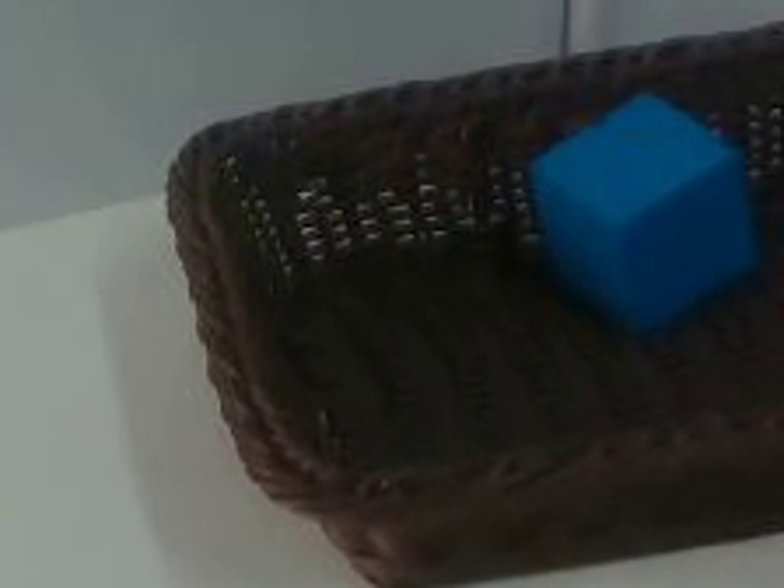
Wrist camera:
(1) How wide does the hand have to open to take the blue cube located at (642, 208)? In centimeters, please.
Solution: 7.3 centimeters
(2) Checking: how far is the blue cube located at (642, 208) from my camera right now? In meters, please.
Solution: 0.680 meters
